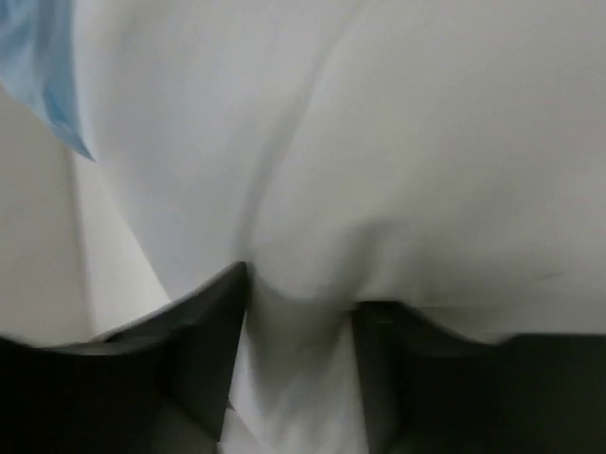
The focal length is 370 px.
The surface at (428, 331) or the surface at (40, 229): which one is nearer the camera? surface at (428, 331)
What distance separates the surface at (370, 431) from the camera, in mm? 93
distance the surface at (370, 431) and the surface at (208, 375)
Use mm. 44
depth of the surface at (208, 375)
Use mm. 95
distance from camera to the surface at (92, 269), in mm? 716
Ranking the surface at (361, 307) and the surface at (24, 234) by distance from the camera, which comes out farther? surface at (24, 234)
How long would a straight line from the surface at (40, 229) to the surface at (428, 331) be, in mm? 816
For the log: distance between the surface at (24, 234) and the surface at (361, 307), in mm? 783
